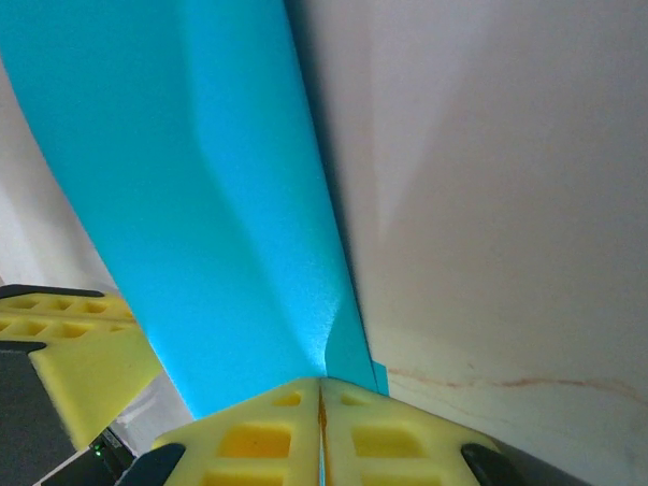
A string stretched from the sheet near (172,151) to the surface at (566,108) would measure 7.7 centimetres.
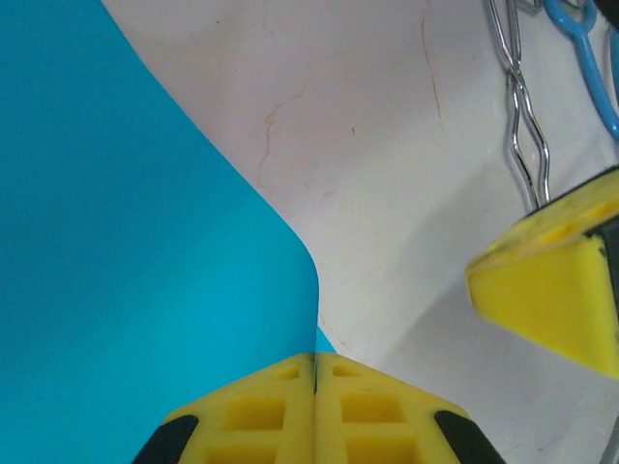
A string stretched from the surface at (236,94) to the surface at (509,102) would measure 18.4 centimetres.
